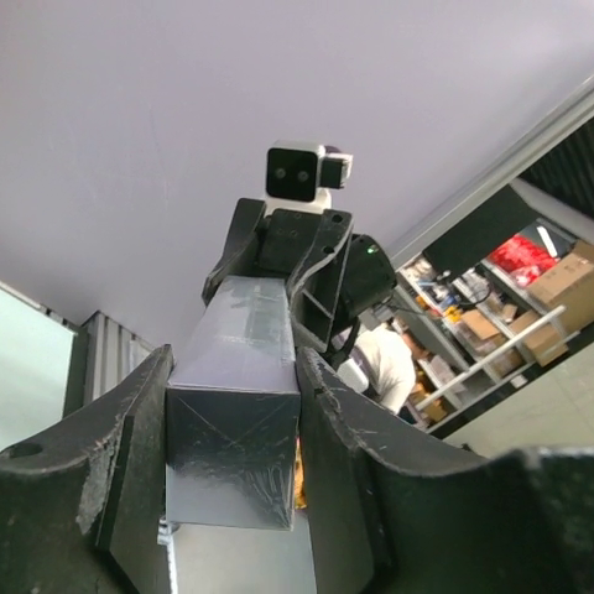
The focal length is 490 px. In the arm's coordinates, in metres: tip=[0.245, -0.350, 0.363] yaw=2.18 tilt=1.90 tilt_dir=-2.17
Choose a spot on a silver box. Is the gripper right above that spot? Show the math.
Silver box: at (233, 399)
Spot straight below the gripper: (233, 358)
Gap right in the image ≈ -0.001 m
Gap up in the image ≈ -0.024 m
Image right, in the arm's axes = (cos(yaw), sin(yaw)) = (cos(2.18), sin(2.18)) = (-0.572, 0.820)
Image up, in the arm's axes = (-sin(yaw), cos(yaw)) = (-0.820, -0.572)
Move = gap right * image right + gap up * image up = -0.001 * (-0.572, 0.820) + (-0.024) * (-0.820, -0.572) = (0.020, 0.013) m
Target = tip + move = (0.245, -0.350) + (0.020, 0.013) = (0.265, -0.337) m
Length of the move = sqrt(0.020^2 + 0.013^2) = 0.024 m
Lined up (within 0.02 m)? 0.024 >= 0.02, so no
